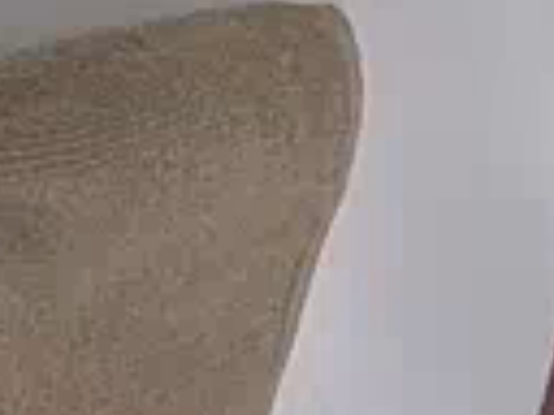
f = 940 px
farther from camera: the spot at (2, 118) or the spot at (443, 58)? The spot at (443, 58).
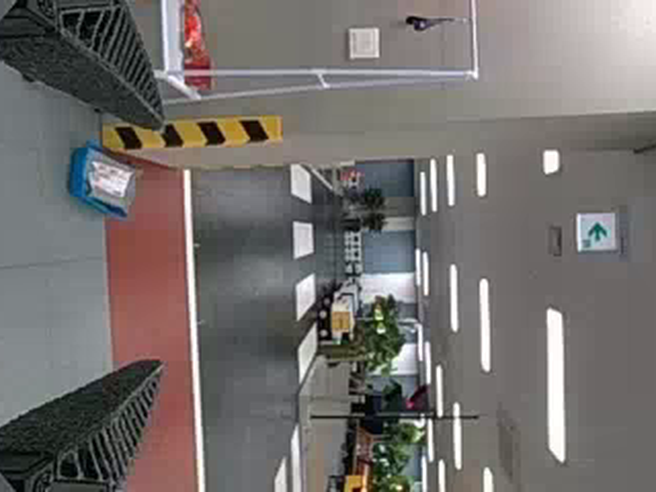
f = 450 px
farther from camera: the spot at (380, 445) or the spot at (616, 329)? The spot at (380, 445).
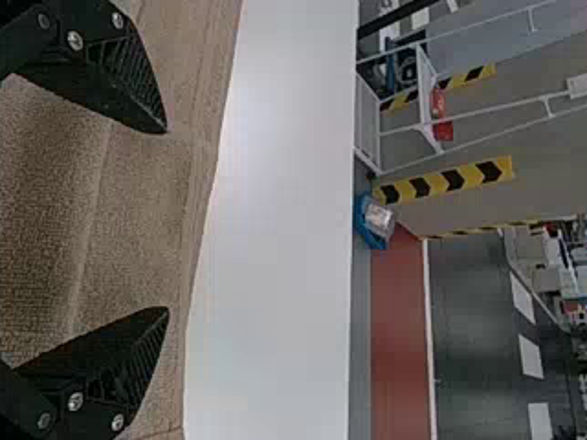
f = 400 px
farther from camera: the spot at (393, 32) or the spot at (433, 142)? The spot at (393, 32).
